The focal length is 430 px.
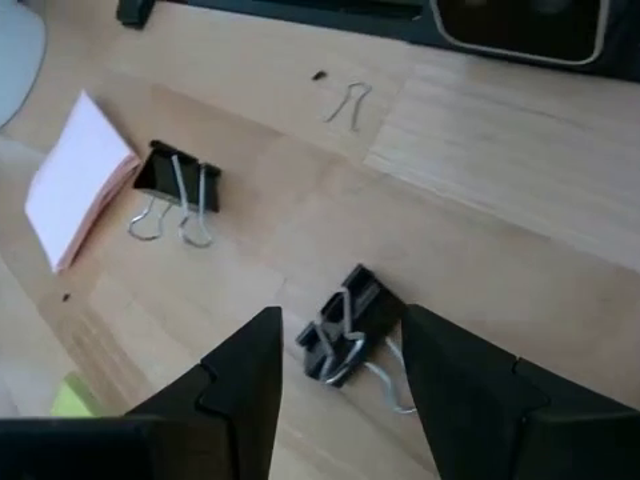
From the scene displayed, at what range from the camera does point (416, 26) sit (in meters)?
0.14

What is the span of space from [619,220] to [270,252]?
0.326 ft

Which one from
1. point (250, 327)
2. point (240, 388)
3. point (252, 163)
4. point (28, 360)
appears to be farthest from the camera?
point (28, 360)

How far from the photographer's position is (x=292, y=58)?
0.539 feet

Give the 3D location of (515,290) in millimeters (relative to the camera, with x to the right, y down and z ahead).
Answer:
(48, 12, 109)

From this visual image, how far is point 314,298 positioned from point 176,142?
102mm

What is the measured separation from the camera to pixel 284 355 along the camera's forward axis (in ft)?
0.46

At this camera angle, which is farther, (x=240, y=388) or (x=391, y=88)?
(x=391, y=88)

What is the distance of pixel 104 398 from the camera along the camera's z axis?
0.18 metres

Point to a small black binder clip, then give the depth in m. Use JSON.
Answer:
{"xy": [338, 335], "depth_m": 0.125}

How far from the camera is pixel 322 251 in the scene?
0.459ft

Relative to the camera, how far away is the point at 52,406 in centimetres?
19.4

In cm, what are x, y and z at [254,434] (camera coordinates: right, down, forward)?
(-1.1, 3.3, 7.2)

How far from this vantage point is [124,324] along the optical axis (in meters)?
0.18

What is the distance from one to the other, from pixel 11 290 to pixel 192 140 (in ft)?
0.51

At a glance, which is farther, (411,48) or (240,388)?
(411,48)

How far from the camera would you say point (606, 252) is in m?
0.10
